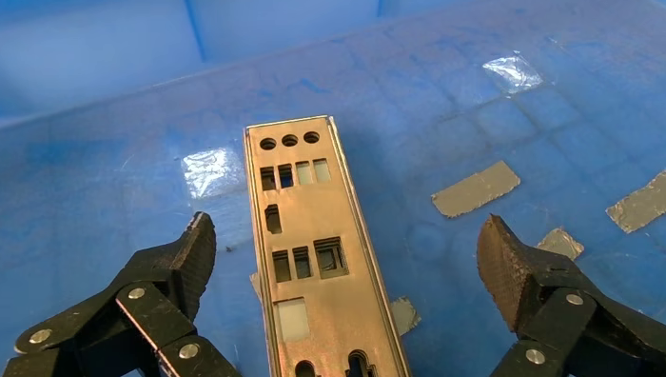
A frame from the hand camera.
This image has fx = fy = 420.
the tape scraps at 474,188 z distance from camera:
21.0 cm.
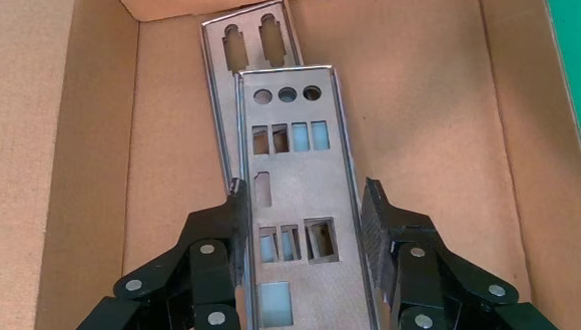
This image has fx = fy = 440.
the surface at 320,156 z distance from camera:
17.6 cm.
